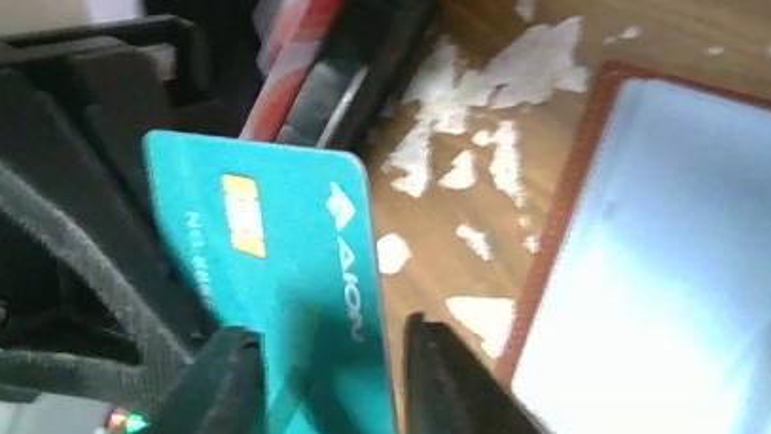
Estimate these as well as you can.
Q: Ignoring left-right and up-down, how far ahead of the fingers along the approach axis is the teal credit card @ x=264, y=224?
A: 1.2 cm
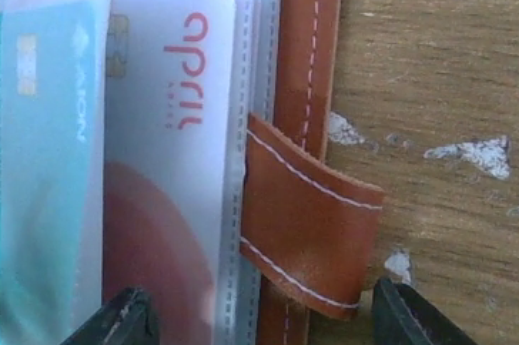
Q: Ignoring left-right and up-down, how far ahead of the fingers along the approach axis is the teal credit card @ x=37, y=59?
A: 2.4 cm
